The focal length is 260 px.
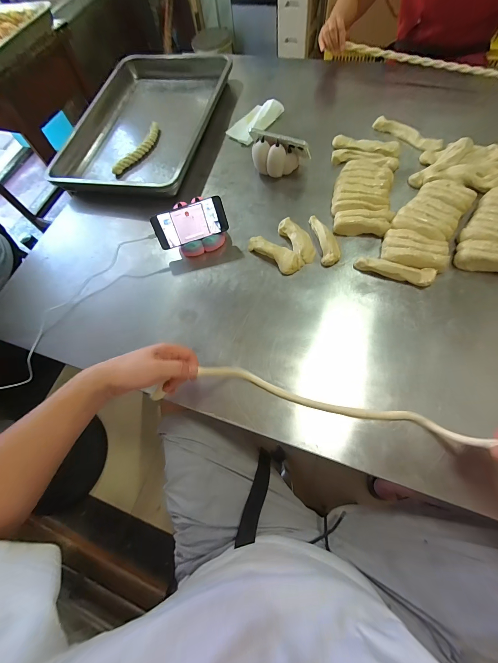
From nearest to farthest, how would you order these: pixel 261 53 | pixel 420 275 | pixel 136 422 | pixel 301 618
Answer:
1. pixel 301 618
2. pixel 420 275
3. pixel 136 422
4. pixel 261 53

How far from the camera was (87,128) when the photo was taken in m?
0.867

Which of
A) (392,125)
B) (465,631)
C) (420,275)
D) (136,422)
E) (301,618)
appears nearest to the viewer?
(301,618)

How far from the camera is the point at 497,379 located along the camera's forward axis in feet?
1.530

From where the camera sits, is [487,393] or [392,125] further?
[392,125]

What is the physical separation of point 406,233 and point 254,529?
0.650m

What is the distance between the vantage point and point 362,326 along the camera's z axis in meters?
0.525

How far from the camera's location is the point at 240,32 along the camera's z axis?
5.736 feet

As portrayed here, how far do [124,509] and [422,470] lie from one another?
1162 millimetres

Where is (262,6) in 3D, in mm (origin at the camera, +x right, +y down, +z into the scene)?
(85, -1981, 1613)

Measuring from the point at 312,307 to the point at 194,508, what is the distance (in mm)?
450

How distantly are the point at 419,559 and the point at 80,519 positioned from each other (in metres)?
1.202

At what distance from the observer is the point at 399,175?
27.14 inches

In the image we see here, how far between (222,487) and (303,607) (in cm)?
23.3

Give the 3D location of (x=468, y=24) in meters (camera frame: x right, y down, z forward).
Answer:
(0.748, -1.048, 0.902)

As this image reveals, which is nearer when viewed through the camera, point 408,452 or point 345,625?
point 345,625

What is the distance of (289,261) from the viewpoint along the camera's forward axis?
0.575 metres

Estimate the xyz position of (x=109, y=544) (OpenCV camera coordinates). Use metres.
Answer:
(-0.557, 0.848, 1.054)

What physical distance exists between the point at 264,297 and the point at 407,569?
52.1 centimetres

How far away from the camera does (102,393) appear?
1.166 ft

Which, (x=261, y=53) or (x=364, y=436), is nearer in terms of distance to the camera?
(x=364, y=436)

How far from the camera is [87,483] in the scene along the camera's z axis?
1109 millimetres

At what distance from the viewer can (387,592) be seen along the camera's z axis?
41.1 cm
